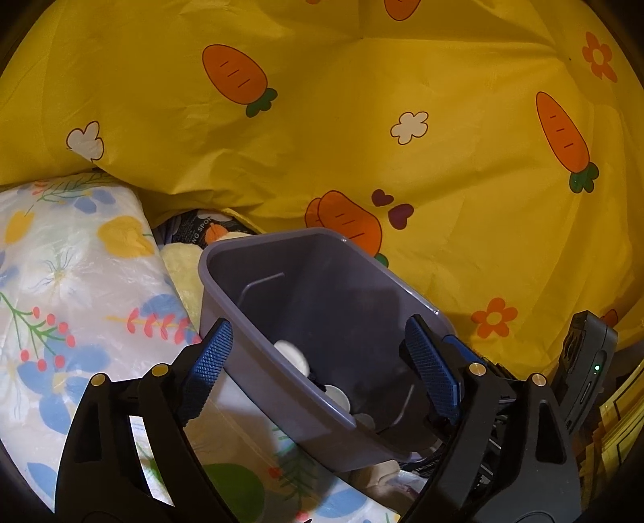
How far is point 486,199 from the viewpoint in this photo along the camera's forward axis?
30.8cm

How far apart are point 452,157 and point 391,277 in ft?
0.682

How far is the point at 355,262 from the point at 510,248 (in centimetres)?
25.6

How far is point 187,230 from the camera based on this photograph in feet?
1.437

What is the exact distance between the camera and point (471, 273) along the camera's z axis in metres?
0.351

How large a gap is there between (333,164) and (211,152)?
22.3 cm

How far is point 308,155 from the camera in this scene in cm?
44.9

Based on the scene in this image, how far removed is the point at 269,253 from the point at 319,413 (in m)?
0.174

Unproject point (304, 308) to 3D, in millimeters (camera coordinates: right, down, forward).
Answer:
(-23, 83, 386)

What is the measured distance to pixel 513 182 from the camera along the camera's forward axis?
0.273 m

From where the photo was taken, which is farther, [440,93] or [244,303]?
[440,93]

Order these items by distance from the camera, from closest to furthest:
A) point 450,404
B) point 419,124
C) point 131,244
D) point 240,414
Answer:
point 450,404, point 240,414, point 131,244, point 419,124

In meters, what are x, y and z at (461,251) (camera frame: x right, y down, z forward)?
(0.235, -0.008, 0.355)

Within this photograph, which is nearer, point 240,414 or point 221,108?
point 240,414

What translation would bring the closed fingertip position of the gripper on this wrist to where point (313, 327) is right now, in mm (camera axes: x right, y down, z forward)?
(-9, 80, 258)

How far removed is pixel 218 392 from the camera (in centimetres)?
16.4

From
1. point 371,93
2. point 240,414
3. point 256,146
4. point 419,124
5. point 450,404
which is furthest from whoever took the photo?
point 256,146

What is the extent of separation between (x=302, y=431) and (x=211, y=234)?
316mm

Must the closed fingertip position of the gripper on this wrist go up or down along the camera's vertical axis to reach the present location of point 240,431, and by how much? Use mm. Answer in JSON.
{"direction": "down", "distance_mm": 100}

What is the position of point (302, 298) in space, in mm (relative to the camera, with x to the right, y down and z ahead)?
(-25, 66, 379)

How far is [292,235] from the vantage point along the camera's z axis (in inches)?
11.19

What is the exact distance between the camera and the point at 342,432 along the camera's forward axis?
12.3cm

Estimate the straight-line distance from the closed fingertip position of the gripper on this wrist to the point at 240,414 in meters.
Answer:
0.113

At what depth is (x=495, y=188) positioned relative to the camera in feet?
0.966

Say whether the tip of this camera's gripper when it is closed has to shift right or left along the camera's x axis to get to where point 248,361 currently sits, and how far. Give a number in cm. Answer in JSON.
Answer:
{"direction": "left", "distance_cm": 4.9}

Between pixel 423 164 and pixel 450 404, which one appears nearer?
pixel 450 404

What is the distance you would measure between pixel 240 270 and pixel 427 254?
30.7 centimetres
